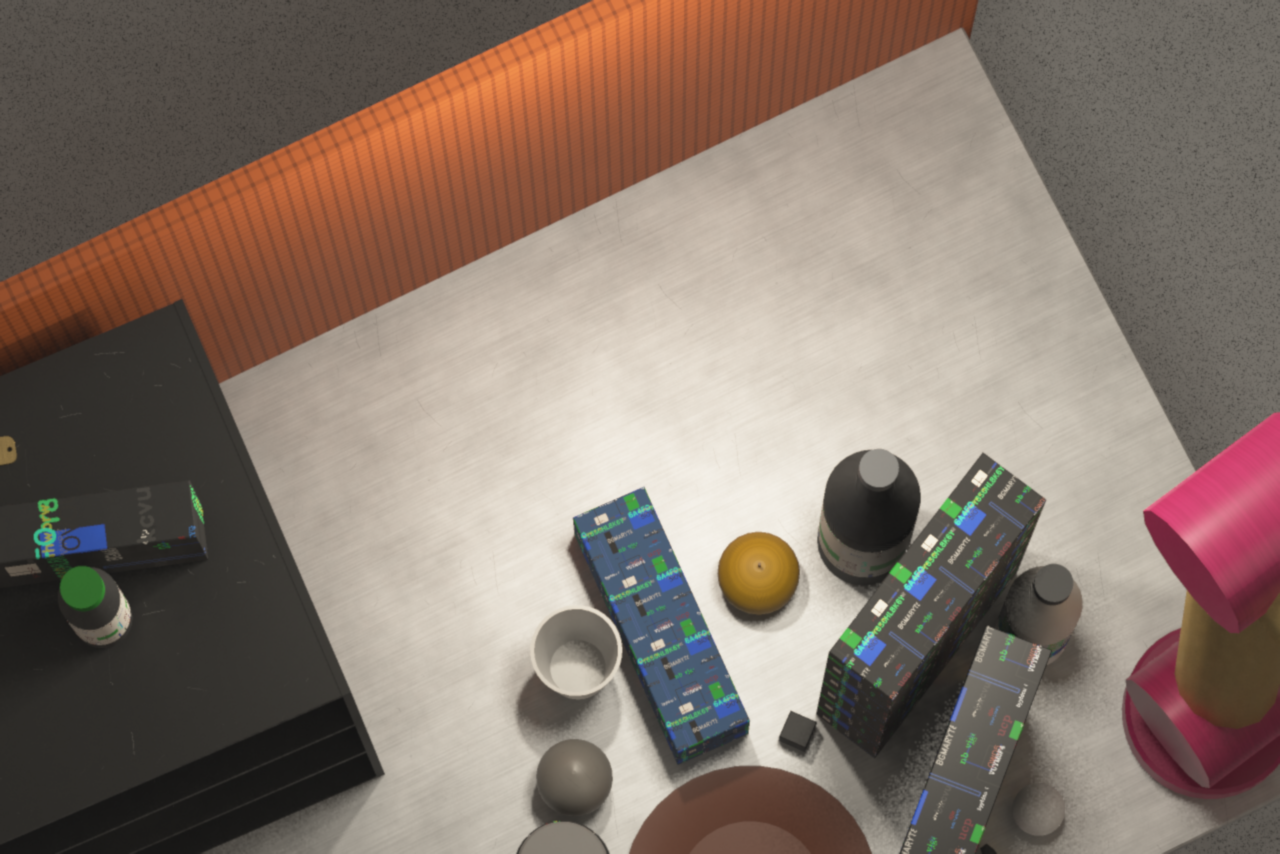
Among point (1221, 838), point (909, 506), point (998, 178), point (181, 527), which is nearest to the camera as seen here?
point (181, 527)

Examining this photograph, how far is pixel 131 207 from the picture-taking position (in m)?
4.772

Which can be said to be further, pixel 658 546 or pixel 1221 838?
pixel 1221 838

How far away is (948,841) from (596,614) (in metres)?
0.389

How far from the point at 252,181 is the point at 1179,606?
0.907m

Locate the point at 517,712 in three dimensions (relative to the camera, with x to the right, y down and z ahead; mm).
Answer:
(-100, 233, 3972)

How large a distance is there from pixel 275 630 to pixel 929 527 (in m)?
0.509

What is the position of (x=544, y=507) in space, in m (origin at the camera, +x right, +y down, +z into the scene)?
(-0.079, 0.066, 4.007)

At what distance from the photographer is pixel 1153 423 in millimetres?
4019

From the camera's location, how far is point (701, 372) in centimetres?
403.0

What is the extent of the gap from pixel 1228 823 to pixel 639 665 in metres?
0.499

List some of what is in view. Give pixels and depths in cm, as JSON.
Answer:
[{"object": "bottle", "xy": [867, 516], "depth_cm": 378.0}, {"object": "block", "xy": [797, 731], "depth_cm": 394.4}]

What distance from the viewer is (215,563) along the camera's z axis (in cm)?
355.2

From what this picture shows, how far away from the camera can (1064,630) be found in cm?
383.6

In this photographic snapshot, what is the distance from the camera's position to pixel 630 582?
3.918 meters

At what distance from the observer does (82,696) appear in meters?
3.532

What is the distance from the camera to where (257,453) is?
4017 mm

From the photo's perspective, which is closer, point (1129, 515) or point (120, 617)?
point (120, 617)
